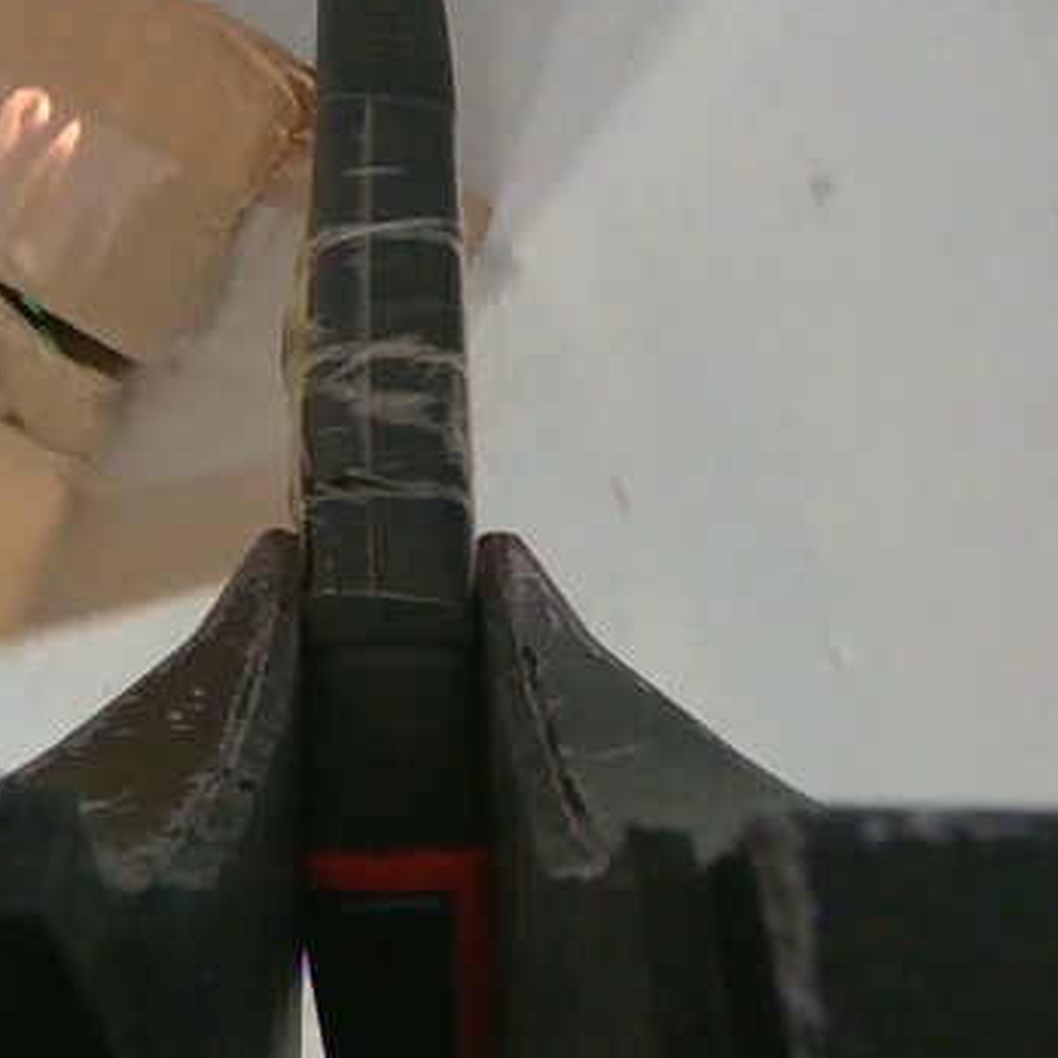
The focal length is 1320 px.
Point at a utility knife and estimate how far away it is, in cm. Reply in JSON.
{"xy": [379, 282], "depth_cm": 13.5}
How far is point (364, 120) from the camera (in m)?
0.147
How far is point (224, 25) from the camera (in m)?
0.184
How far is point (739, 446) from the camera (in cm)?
28.0
